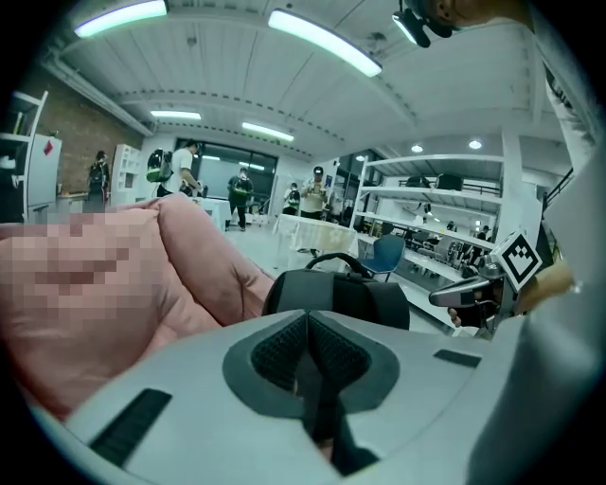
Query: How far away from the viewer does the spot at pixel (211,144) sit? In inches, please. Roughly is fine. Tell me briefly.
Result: The camera is separated from the spot at pixel (211,144) by 142 inches.
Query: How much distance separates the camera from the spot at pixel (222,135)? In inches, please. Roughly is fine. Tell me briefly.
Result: The spot at pixel (222,135) lies at roughly 138 inches from the camera.
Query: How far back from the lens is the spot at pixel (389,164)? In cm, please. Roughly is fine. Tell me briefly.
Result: From the lens, the spot at pixel (389,164) is about 186 centimetres away.
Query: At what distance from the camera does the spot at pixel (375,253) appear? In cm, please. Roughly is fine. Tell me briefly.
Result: The spot at pixel (375,253) has a depth from the camera of 183 centimetres.
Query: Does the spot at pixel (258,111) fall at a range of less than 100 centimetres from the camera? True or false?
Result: false
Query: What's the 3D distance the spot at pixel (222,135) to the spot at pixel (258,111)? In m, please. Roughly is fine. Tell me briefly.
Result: Between the spot at pixel (222,135) and the spot at pixel (258,111), the distance is 2.01 metres.
